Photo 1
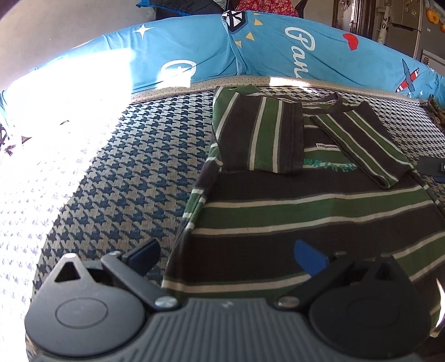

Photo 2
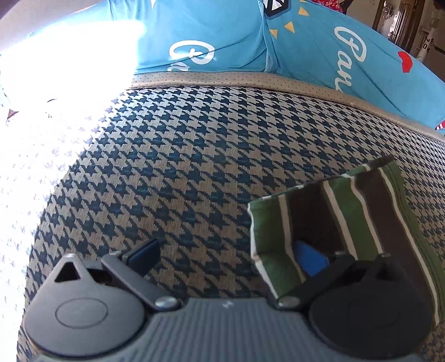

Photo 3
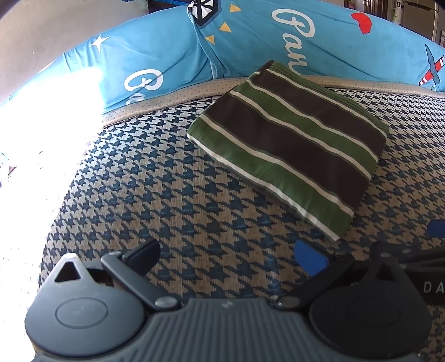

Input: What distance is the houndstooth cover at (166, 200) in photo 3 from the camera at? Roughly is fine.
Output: 0.22 metres
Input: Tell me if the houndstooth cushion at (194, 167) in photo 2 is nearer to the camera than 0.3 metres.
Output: Yep
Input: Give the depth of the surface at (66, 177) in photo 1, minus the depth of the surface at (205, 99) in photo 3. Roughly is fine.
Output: -0.08 metres
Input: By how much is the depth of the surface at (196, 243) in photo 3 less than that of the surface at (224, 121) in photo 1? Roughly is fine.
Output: 0.10 metres
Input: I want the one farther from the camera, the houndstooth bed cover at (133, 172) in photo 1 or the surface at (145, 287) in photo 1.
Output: The houndstooth bed cover at (133, 172) in photo 1
